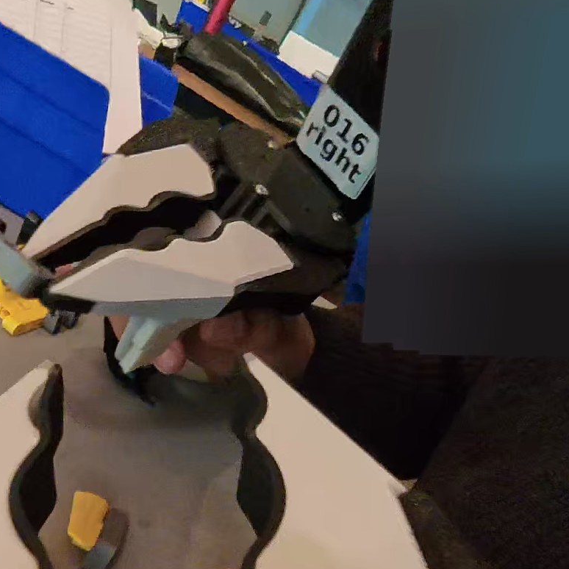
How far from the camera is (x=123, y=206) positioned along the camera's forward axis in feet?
0.635

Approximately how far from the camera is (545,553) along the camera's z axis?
0.612ft

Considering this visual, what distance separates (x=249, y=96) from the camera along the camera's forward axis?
1.606 meters

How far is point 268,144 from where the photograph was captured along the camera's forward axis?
0.937 ft

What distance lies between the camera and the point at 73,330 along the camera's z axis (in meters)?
0.323

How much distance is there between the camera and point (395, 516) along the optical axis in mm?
89

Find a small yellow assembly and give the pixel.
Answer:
[11, 306]
